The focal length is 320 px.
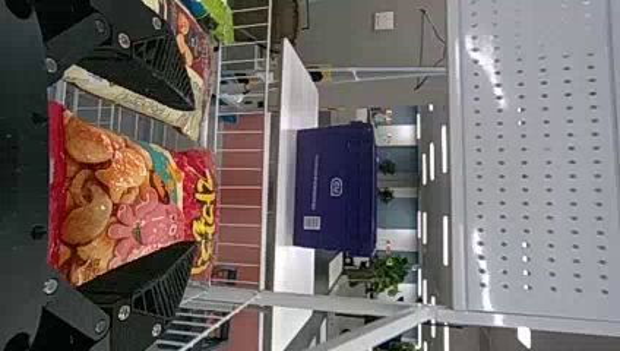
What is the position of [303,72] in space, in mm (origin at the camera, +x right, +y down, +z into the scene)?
(-54, -483, 1507)

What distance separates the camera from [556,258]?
14.05 inches

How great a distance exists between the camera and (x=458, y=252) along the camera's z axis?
1.240 ft

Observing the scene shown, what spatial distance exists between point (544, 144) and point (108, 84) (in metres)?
0.457

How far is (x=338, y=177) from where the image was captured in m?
1.289

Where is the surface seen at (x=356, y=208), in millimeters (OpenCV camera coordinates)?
(162, 134, 1248)

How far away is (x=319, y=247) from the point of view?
127.2cm

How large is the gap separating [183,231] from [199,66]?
0.656 ft

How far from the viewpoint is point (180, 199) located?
0.323m

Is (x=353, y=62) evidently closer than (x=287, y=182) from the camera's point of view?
No

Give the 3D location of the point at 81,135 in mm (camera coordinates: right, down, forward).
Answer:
(-179, -30, 241)

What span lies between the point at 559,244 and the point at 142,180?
443 millimetres

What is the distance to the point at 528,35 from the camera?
0.386m

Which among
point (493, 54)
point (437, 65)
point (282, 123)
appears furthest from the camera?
point (437, 65)

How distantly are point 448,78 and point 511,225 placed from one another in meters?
0.195

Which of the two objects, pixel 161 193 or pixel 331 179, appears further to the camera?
pixel 331 179

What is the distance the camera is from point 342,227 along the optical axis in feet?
4.113

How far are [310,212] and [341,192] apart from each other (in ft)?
0.503

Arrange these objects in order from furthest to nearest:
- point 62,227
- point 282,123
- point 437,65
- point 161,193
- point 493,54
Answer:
1. point 437,65
2. point 282,123
3. point 493,54
4. point 161,193
5. point 62,227

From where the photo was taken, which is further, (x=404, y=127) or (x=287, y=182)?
(x=404, y=127)

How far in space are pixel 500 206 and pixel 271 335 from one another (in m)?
1.021

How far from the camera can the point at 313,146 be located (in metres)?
1.342

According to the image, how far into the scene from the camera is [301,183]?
4.387ft
